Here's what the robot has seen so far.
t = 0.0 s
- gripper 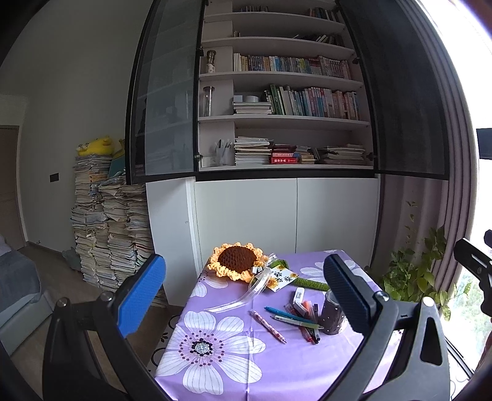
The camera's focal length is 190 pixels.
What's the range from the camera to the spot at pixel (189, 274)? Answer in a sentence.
The estimated depth of the spot at pixel (189, 274) from the camera is 946 mm.
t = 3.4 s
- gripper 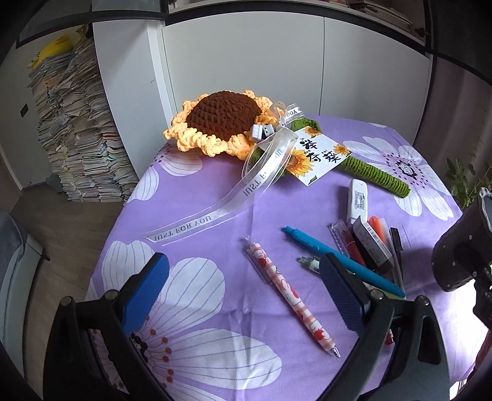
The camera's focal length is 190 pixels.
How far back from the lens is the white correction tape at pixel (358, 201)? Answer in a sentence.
The white correction tape at pixel (358, 201) appears at a camera distance of 194 mm.
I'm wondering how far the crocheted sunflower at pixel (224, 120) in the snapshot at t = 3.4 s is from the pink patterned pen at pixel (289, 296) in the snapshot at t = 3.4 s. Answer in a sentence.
A straight line from the pink patterned pen at pixel (289, 296) in the snapshot at t = 3.4 s to the crocheted sunflower at pixel (224, 120) in the snapshot at t = 3.4 s would be 244 mm long.
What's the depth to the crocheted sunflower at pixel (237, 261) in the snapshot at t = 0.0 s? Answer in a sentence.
The distance between the lens and the crocheted sunflower at pixel (237, 261) in the snapshot at t = 0.0 s is 593 mm.
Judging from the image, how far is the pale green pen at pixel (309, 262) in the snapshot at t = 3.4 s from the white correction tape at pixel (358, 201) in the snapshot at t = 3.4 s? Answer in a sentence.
From the pale green pen at pixel (309, 262) in the snapshot at t = 3.4 s to the white correction tape at pixel (358, 201) in the snapshot at t = 3.4 s it is 98 mm.
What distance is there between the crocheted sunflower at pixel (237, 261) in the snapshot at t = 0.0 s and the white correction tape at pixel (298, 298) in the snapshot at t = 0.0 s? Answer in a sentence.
Going straight from the crocheted sunflower at pixel (237, 261) in the snapshot at t = 0.0 s to the white correction tape at pixel (298, 298) in the snapshot at t = 0.0 s covers 232 mm.
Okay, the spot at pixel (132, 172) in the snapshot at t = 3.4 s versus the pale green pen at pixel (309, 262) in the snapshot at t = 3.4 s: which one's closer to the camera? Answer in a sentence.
Of the spot at pixel (132, 172) in the snapshot at t = 3.4 s and the pale green pen at pixel (309, 262) in the snapshot at t = 3.4 s, nearest the camera position is the pale green pen at pixel (309, 262) in the snapshot at t = 3.4 s.
